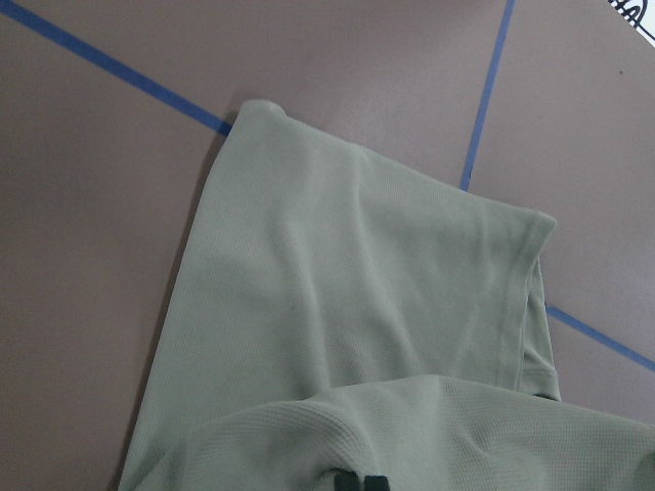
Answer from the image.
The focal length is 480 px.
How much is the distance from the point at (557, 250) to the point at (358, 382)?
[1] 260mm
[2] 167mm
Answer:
[1]
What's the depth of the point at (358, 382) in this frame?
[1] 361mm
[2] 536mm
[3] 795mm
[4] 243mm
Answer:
[1]
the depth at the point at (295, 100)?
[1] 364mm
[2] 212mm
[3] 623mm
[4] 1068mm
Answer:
[1]
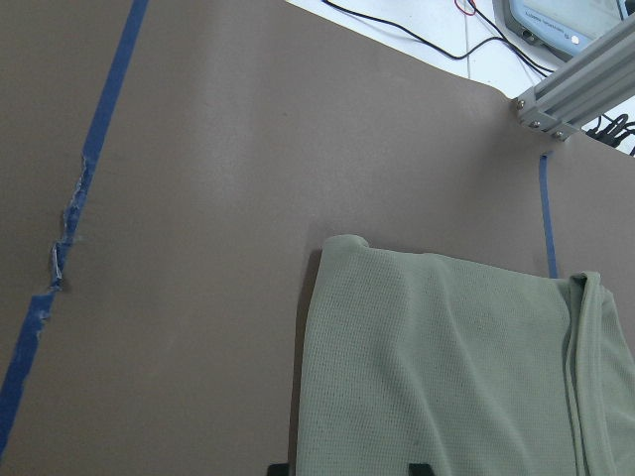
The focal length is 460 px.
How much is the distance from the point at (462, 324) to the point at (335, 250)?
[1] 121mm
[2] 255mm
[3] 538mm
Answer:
[1]
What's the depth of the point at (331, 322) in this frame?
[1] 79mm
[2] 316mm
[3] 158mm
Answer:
[2]
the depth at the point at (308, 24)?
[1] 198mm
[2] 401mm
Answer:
[2]
